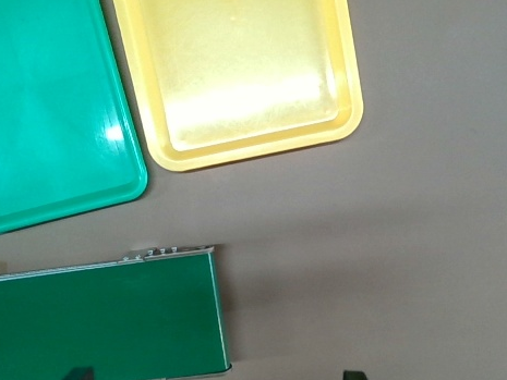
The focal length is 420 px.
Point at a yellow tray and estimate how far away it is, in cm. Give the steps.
Pixel: (241, 57)
Endpoints: (130, 69), (350, 34)
Size in pixels = √((350 − 130)² + (69 − 34)²) = 223 px
True size ≈ 26.6 cm
Depth = focal length × true size / size in pixels = 420 × 26.6 / 223 = 50.1 cm
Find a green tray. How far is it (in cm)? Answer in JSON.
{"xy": [5, 48], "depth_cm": 52.7}
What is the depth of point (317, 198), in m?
0.548
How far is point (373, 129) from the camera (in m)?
0.532
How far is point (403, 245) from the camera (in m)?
0.555
